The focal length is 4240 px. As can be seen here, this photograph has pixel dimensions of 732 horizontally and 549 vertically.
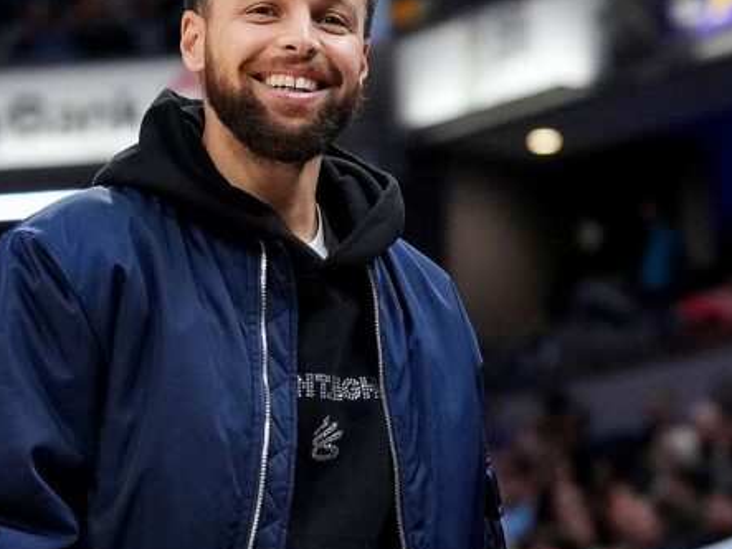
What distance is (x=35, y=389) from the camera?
4258 mm

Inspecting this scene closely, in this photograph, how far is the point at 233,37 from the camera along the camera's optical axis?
460cm

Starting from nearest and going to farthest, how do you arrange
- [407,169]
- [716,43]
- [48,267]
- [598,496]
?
[48,267]
[598,496]
[716,43]
[407,169]

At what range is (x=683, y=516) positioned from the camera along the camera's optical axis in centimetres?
1862

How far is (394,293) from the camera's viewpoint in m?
4.83

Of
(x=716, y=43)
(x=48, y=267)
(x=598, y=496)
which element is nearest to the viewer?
(x=48, y=267)

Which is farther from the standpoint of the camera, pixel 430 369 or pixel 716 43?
pixel 716 43

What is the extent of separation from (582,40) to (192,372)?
22977 mm

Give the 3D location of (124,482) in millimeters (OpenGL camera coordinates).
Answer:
(-243, -209, -4267)

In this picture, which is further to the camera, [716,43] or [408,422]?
[716,43]

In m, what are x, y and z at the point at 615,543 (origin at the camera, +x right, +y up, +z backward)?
(1.12, -1.21, -19.08)

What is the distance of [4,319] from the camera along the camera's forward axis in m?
4.31

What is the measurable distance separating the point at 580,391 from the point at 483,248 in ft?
15.9

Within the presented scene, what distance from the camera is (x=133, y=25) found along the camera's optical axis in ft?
102

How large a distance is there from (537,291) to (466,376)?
95.6 feet

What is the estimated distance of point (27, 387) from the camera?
424 centimetres

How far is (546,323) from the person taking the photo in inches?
1273

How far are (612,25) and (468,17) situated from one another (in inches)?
81.9

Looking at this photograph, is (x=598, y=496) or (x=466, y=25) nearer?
(x=598, y=496)

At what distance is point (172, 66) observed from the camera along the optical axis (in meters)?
30.9

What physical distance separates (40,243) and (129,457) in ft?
0.86

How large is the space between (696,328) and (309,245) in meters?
22.1

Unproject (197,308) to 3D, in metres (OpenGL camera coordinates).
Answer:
(-0.18, -0.04, -4.42)
